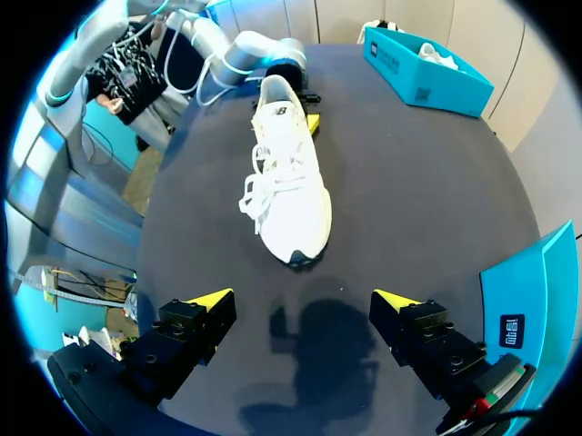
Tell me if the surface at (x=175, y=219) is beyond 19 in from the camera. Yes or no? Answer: no
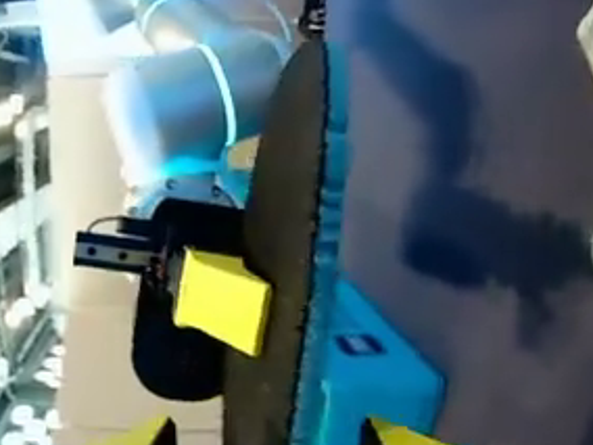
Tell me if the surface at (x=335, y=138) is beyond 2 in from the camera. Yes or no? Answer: yes
